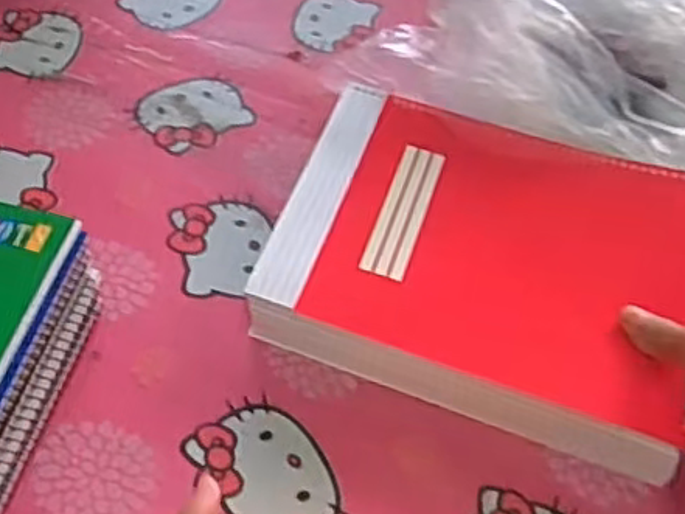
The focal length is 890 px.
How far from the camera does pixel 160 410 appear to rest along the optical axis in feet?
1.729

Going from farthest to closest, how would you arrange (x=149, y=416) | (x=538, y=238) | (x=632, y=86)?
(x=632, y=86)
(x=538, y=238)
(x=149, y=416)

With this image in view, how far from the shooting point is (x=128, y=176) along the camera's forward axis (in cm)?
63.1

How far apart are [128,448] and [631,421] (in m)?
0.282

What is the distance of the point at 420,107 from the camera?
25.07 inches

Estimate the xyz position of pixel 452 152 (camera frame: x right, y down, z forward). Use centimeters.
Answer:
(7.4, -7.2, 61.7)

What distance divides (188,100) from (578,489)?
38.6 centimetres

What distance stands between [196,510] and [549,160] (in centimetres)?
36.5

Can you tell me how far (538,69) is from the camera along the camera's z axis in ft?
2.062

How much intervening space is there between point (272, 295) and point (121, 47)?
0.295 m

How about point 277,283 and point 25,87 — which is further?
point 25,87

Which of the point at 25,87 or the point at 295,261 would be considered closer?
the point at 295,261

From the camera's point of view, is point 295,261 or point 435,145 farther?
point 435,145

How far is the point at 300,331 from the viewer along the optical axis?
21.12 inches

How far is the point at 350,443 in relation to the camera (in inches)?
20.81

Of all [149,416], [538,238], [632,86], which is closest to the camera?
[149,416]

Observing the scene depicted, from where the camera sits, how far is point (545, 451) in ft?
1.794

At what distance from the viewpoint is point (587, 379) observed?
0.534 m

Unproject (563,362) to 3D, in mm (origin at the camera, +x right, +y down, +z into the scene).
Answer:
(126, 60, 538)

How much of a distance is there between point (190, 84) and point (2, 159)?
15.7 cm

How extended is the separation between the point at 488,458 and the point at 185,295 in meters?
0.209

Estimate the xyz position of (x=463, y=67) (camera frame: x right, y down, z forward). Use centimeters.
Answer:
(8.5, -13.5, 63.6)

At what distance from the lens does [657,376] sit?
53.2 cm
